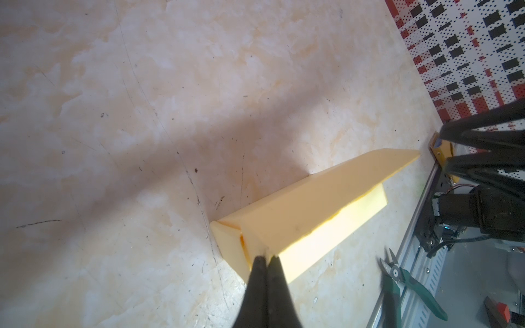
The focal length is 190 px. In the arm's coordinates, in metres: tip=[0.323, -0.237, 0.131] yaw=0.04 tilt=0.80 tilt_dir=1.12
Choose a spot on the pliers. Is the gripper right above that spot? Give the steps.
Pliers: pixel (398, 275)
Where the gripper would land: (218, 237)
Gap right in the image ≈ 0.306 m
Gap up in the image ≈ -0.078 m
Image right, in the arm's axes = (cos(yaw), sin(yaw)) = (cos(0.04), sin(0.04)) = (0.999, 0.040)
Image up, in the arm's axes = (-sin(yaw), cos(yaw)) = (-0.040, 0.999)
Move = gap right · image right + gap up · image up = 0.306 · (0.999, 0.040) + (-0.078) · (-0.040, 0.999) = (0.309, -0.066) m
Goal = tip + move = (0.323, -0.237) + (0.309, -0.066) = (0.632, -0.303) m
Distance to move = √(0.309² + (-0.066)²) = 0.316 m
Lined up (within 0.02 m)? 0.316 ≥ 0.02, so no
